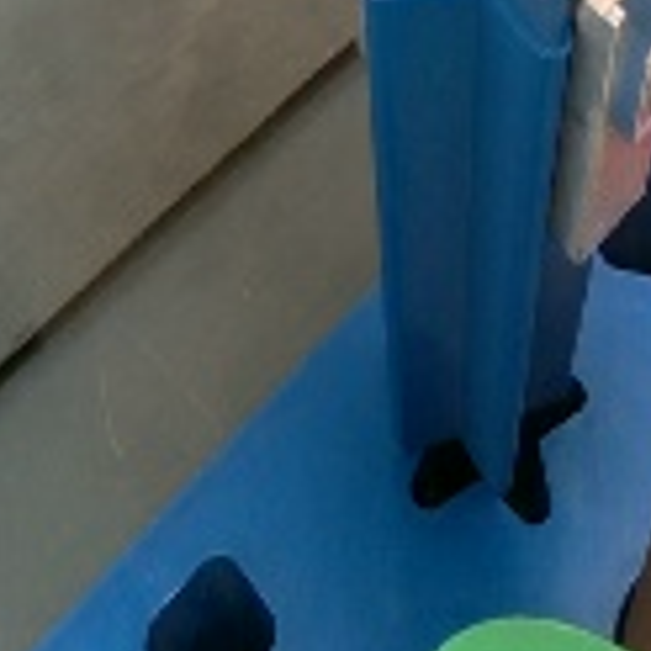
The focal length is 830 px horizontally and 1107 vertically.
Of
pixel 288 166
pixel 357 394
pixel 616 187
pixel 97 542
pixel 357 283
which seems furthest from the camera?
pixel 288 166

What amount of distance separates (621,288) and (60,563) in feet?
0.55

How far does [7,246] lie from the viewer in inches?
10.78

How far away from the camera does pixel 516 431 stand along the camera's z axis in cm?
16.9

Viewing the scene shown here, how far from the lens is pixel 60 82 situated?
0.28 metres

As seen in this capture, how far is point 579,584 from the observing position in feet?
0.57

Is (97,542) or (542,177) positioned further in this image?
(97,542)

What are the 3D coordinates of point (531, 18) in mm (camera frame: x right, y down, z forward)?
(29, -32, 111)

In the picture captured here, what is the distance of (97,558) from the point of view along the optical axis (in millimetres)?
249

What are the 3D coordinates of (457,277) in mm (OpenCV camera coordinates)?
(25, -7, 154)

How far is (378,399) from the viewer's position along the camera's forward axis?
0.659 feet

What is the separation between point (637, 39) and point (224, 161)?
0.23 metres

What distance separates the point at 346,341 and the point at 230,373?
0.234 feet

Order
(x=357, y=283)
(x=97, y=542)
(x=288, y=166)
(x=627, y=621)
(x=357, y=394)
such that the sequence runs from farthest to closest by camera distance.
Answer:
(x=288, y=166)
(x=357, y=283)
(x=97, y=542)
(x=357, y=394)
(x=627, y=621)

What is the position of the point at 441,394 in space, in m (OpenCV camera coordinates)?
(0.025, 0.011, 0.177)

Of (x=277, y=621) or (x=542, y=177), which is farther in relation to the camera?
(x=277, y=621)

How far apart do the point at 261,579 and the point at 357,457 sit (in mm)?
30

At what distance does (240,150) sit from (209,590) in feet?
0.51

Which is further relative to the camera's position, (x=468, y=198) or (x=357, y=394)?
(x=357, y=394)

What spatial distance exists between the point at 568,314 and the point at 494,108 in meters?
0.06

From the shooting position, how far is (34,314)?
278 mm

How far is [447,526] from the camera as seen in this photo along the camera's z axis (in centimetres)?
18.4

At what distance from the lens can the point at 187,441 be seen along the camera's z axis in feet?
0.86
